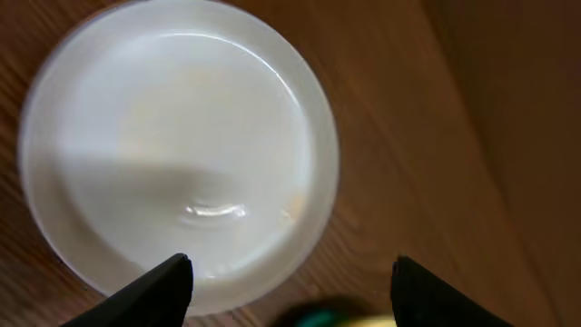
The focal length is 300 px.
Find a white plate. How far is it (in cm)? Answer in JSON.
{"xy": [182, 144], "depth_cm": 18.9}
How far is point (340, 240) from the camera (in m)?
0.267
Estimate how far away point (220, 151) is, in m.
0.204
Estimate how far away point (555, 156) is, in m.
0.382
